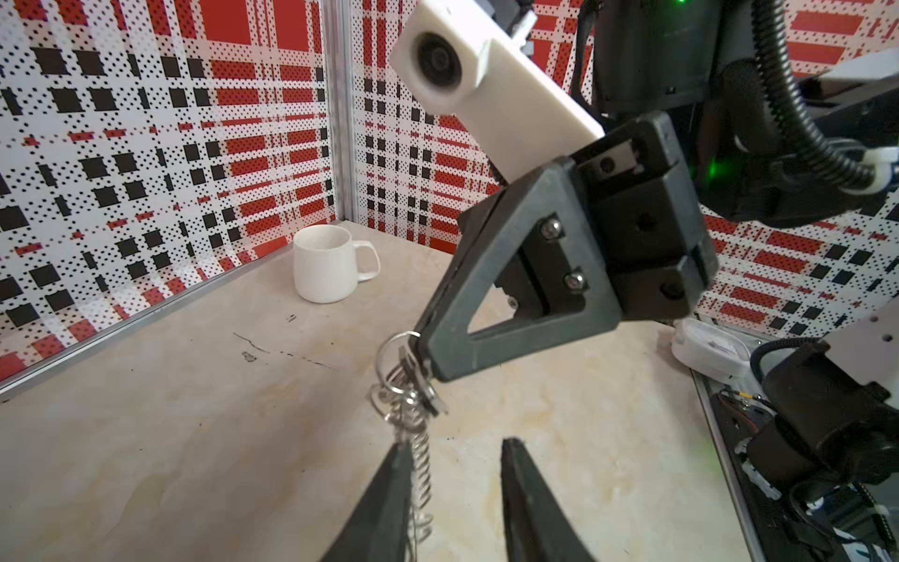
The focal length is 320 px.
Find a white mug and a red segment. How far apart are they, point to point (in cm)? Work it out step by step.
White mug: at (329, 276), depth ≈ 46.2 cm
Red segment: at (226, 24), depth ≈ 44.5 cm
Offset across the image ≈ 36.0 cm
Depth offset = 46.2 − 44.5 = 1.7 cm
Straight-line distance = √(offset across the image² + depth offset²) = √(36.0² + 1.7²) = 36.0 cm
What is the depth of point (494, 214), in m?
0.12
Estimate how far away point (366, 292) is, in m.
0.52
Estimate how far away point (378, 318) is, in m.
0.47
